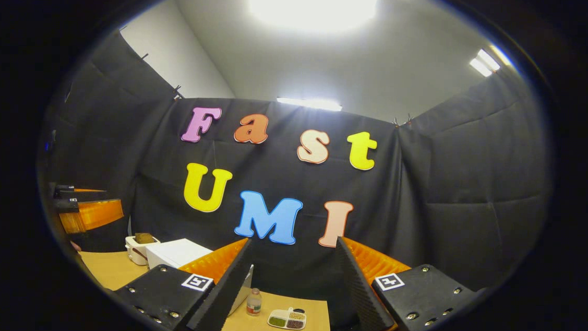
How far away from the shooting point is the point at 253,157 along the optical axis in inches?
37.96

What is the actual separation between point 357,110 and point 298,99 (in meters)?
1.17

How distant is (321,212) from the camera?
0.83m

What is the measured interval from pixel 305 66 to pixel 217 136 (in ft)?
6.40

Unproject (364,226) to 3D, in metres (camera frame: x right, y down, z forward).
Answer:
(0.377, 0.368, 0.777)

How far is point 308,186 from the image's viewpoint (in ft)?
2.92

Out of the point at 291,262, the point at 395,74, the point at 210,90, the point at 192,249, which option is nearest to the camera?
the point at 192,249

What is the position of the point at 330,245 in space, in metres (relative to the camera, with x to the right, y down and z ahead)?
(0.188, 0.469, 0.763)

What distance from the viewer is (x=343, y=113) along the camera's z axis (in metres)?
1.06

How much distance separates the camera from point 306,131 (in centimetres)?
101.0

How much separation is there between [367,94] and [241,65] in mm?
2181

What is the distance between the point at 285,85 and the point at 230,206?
101.52 inches

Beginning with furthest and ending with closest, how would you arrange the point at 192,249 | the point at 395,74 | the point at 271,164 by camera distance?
1. the point at 395,74
2. the point at 271,164
3. the point at 192,249

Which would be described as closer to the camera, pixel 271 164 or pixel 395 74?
pixel 271 164

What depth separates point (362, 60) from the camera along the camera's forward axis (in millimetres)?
1722

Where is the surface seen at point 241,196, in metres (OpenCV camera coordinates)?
(-0.294, 0.195, 0.881)

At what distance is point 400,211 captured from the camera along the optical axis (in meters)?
0.71

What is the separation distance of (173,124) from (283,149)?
3.143 ft

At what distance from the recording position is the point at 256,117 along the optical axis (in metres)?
1.06

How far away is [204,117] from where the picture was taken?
3.515 ft

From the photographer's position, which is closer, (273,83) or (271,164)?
(271,164)

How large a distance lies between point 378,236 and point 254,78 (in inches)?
119.72

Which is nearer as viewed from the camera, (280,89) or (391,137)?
(391,137)
